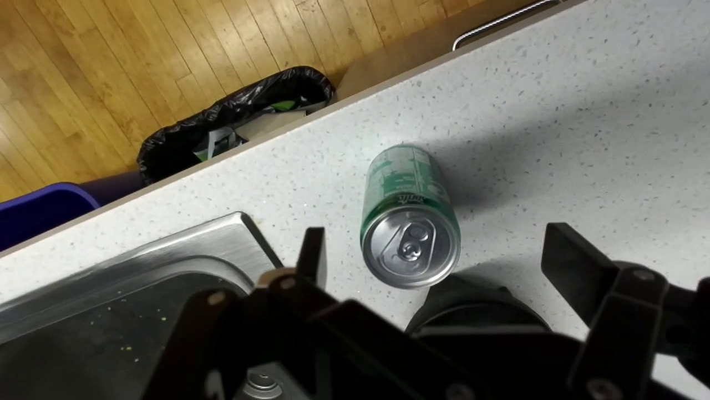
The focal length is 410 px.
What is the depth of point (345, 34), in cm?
106.4
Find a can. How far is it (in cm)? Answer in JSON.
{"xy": [410, 234], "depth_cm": 22.2}
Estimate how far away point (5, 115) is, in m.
1.244
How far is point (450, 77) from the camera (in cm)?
28.0
